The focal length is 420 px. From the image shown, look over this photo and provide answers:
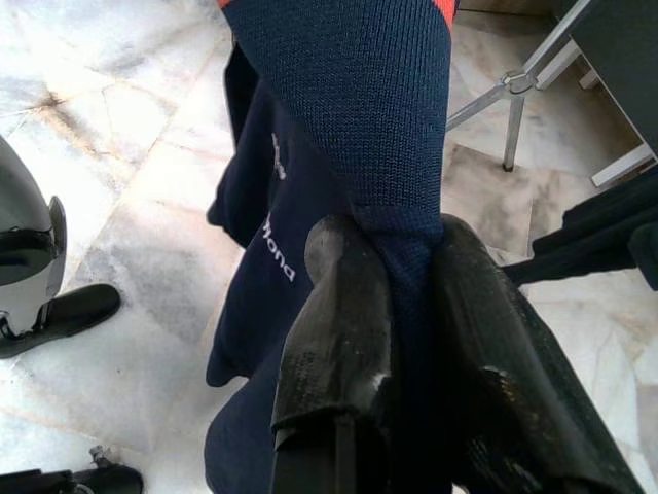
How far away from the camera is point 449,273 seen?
0.07m

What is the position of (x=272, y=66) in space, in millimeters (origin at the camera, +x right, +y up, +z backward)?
(-12, 38, -90)

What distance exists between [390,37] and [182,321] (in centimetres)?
72.5

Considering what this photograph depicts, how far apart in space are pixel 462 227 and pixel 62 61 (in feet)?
3.56

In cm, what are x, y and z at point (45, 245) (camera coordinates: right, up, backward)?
(-24.2, -0.3, -34.9)

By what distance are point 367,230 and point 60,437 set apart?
72.4 cm

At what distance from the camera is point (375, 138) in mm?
80

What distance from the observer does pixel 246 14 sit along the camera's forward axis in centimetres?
9.2

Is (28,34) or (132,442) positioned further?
(28,34)

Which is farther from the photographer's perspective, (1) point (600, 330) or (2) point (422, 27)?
(1) point (600, 330)

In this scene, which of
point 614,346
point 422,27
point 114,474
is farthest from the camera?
point 614,346

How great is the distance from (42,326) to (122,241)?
0.642 ft

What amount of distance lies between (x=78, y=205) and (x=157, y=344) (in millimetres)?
303

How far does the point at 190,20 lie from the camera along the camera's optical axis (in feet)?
3.46

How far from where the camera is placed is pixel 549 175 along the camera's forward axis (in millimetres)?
1210

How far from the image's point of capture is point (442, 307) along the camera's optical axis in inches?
2.52

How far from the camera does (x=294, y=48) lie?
0.286 ft

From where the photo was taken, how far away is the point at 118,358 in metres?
0.67

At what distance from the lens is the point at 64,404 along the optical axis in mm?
622

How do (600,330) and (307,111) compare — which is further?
(600,330)

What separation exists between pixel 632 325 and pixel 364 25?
125.4 cm

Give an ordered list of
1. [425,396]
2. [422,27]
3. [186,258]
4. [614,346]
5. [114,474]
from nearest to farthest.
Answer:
[425,396] → [422,27] → [114,474] → [186,258] → [614,346]

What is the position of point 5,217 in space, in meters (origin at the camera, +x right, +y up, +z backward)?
(-0.246, 0.018, -0.311)
